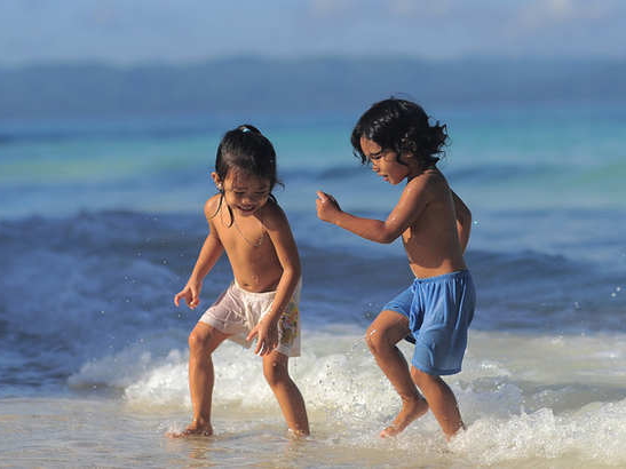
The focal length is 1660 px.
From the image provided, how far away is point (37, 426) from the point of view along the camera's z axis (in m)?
7.58

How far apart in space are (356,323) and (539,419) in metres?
4.78

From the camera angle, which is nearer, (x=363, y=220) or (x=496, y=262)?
(x=363, y=220)

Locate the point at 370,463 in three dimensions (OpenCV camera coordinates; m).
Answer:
(0.22, 0.89, 6.42)

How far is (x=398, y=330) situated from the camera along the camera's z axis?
6.74m

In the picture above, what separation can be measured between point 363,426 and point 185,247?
1064cm

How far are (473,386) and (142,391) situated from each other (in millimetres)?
1854

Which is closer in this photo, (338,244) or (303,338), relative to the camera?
(303,338)

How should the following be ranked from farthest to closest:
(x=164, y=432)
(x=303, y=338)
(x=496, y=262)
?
(x=496, y=262), (x=303, y=338), (x=164, y=432)

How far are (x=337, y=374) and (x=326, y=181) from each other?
979 inches

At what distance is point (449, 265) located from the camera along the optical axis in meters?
6.42

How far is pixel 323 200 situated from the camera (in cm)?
643

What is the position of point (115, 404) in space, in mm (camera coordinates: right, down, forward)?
(-1036, 889, 8680)

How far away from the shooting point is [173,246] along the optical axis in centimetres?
1813

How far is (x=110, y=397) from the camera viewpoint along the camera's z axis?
8992 mm

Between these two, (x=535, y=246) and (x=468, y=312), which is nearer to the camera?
(x=468, y=312)

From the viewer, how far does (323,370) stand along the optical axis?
895 centimetres

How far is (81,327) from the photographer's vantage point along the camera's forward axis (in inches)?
473

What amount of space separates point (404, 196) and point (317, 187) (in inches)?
1016

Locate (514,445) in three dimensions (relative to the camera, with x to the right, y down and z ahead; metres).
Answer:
(0.79, 0.83, 6.53)

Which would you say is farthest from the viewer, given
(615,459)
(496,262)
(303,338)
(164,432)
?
(496,262)

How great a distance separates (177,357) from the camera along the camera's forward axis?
9.97 metres

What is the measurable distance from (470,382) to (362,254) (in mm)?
7356
